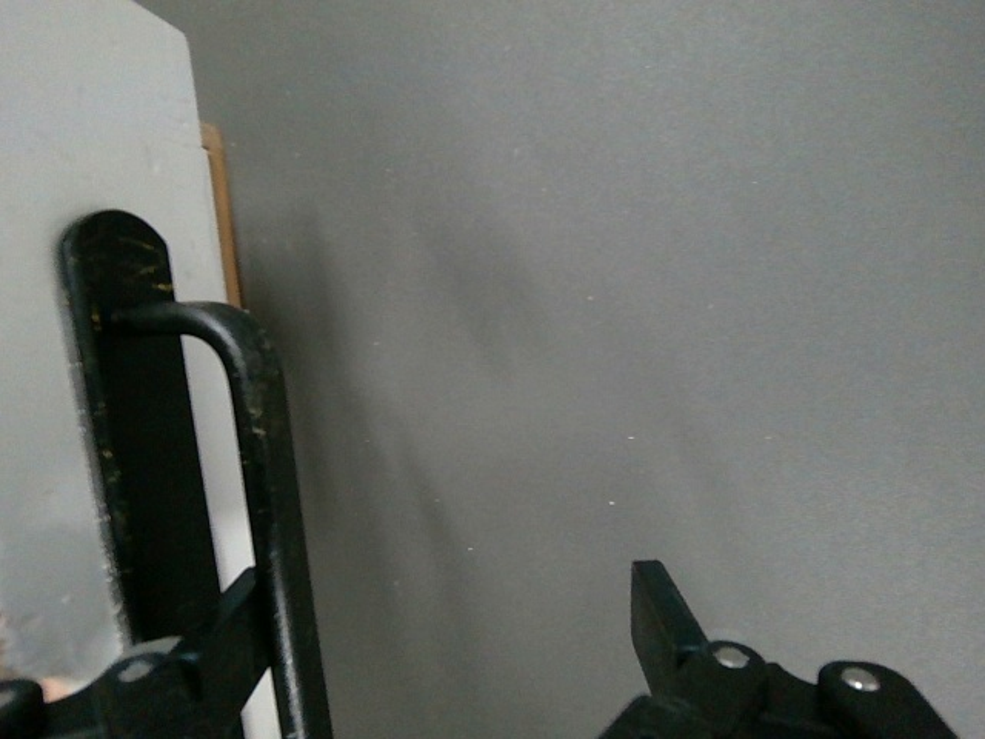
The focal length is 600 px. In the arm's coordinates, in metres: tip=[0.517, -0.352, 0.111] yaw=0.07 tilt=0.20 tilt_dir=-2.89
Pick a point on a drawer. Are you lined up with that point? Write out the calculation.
Drawer: pixel (93, 185)
Spot straight below the gripper: (525, 475)
Gap right in the picture ~ -0.089 m
Gap up in the picture ~ 0.113 m
Picture right, in the arm's axes = (cos(yaw), sin(yaw)) = (cos(0.07), sin(0.07)) = (0.998, 0.070)
Picture up, in the arm's axes = (-sin(yaw), cos(yaw)) = (-0.070, 0.998)
Move = gap right * picture right + gap up * picture up = -0.089 * (0.998, 0.070) + 0.113 * (-0.070, 0.998) = (-0.097, 0.107) m
Target = tip + move = (0.517, -0.352) + (-0.097, 0.107) = (0.420, -0.245) m
Distance to move = sqrt((-0.097)**2 + 0.107**2) = 0.144 m
Lined up (within 0.02 m)? 0.144 >= 0.02, so no
